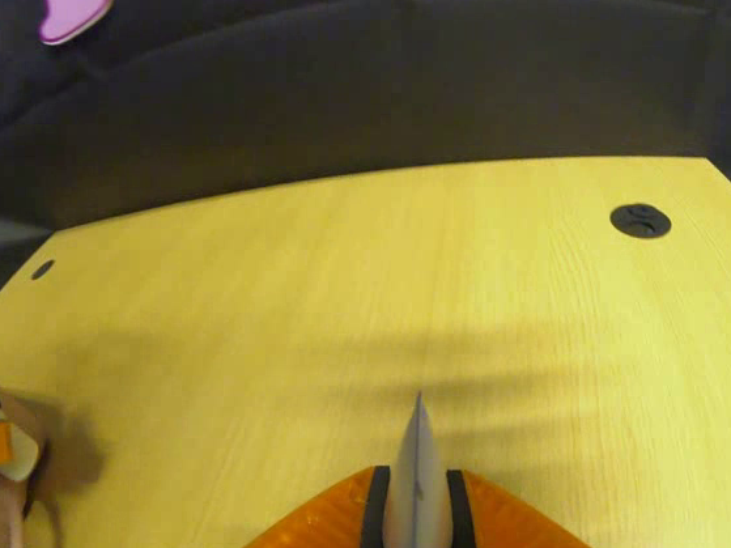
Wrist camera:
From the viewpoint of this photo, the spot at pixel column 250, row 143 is 44.4 centimetres away.
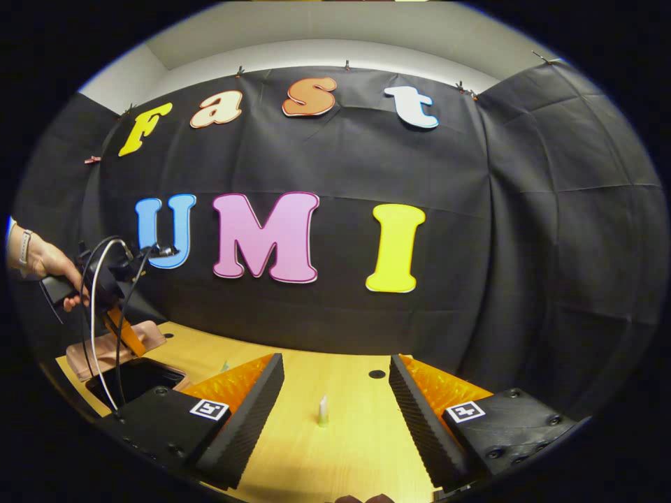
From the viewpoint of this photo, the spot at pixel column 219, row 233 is 66.3 centimetres away.
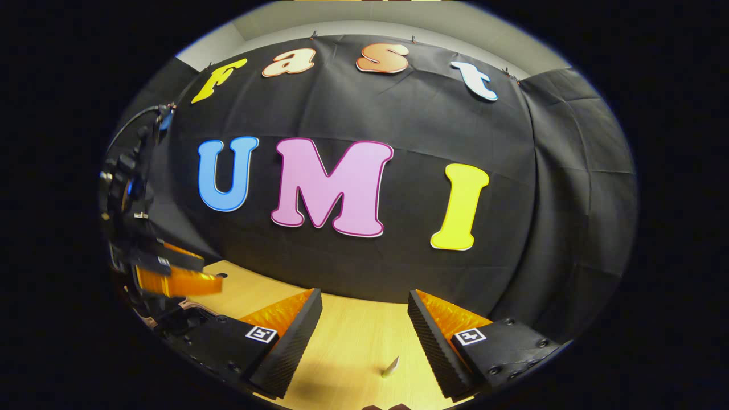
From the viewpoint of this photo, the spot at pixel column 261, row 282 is 60.5 centimetres away.
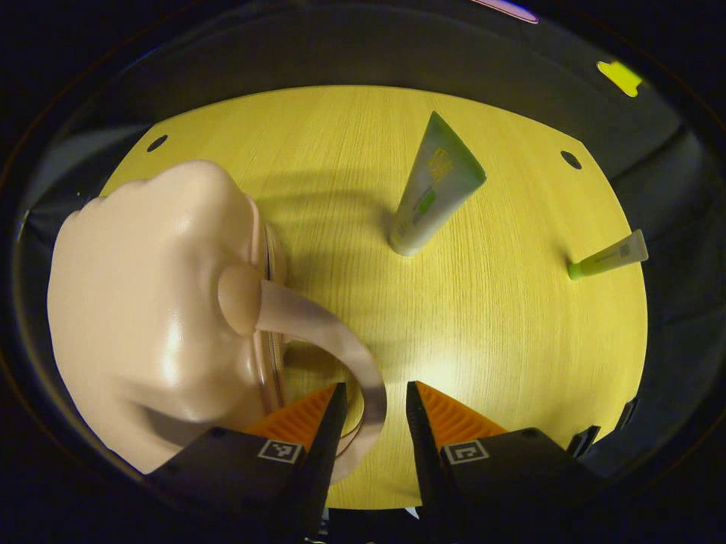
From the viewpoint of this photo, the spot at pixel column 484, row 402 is 19.0 centimetres away.
